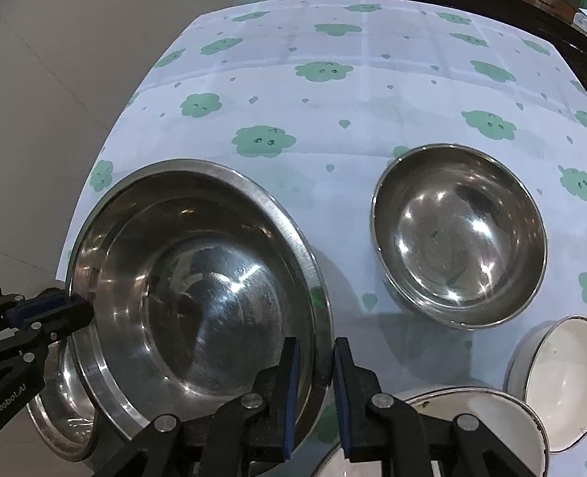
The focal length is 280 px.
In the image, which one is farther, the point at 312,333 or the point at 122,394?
the point at 122,394

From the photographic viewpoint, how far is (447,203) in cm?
18.1

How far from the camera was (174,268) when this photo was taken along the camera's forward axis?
0.617ft

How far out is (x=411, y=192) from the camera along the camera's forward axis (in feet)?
0.601

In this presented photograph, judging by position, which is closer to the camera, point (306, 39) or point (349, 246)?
point (349, 246)

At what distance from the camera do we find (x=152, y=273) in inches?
7.37

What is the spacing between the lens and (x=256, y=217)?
0.475 ft

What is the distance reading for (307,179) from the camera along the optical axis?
247mm

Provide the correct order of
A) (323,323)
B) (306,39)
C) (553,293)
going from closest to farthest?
(323,323)
(553,293)
(306,39)

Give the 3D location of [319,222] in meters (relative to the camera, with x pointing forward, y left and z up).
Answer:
(0.231, -0.021, 0.013)

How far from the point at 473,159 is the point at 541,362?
0.151m

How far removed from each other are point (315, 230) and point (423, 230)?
0.086m

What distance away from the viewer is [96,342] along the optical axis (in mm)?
151

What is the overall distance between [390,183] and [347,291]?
0.086m

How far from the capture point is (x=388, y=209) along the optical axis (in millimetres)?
174

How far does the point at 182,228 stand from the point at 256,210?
2.87 inches

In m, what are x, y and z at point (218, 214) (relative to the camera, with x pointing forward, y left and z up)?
(0.164, 0.045, 0.015)

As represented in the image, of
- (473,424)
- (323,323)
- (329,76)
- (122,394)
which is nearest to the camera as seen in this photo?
(473,424)

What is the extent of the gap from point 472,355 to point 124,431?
9.84 inches

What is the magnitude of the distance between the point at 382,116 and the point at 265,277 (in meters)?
0.204

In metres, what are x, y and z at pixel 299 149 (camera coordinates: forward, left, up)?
(0.261, -0.005, 0.086)

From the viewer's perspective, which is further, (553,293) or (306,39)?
(306,39)

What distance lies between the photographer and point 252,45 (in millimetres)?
356
